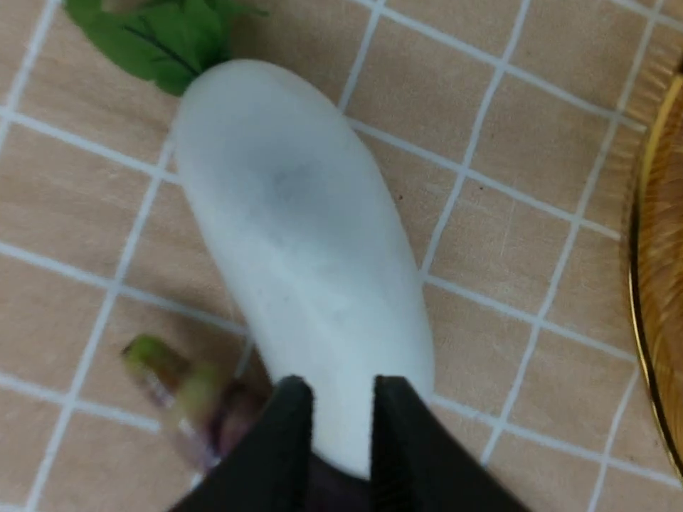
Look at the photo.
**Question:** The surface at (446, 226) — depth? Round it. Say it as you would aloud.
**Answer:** twenty-four centimetres

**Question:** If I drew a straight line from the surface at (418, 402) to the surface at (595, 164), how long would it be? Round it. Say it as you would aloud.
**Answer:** eighteen centimetres

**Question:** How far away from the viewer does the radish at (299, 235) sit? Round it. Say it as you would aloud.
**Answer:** eighteen centimetres

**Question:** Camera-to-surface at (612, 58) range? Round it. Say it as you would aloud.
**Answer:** twenty-five centimetres

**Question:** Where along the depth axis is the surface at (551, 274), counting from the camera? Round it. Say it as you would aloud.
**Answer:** twenty-five centimetres

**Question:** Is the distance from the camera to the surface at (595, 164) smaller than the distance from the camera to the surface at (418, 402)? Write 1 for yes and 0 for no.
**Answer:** 0

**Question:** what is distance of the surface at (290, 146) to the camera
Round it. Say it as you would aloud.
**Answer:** eighteen centimetres

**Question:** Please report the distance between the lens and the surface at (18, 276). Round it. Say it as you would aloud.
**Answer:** twenty-one centimetres

